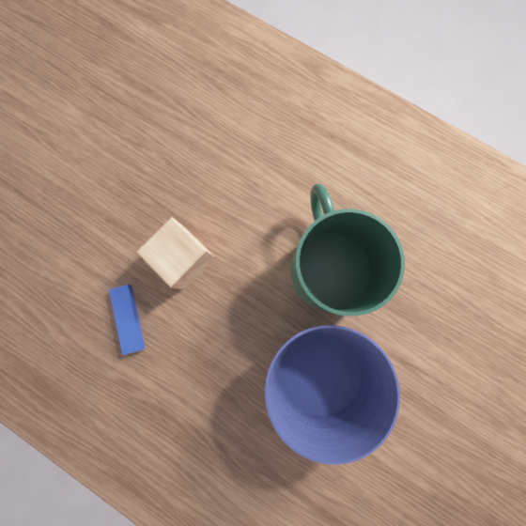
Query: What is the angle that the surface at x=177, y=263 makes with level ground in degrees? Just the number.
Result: 0
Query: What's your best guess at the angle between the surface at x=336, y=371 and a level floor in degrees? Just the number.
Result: 0
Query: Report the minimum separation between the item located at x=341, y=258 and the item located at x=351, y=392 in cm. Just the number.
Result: 0.9
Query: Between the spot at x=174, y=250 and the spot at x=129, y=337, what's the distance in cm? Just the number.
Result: 11.0
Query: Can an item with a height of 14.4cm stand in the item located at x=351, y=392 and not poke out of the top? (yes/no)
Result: no
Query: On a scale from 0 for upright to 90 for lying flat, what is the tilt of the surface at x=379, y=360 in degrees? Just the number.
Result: 7
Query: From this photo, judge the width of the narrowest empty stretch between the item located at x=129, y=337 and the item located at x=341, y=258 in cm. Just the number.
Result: 17.1
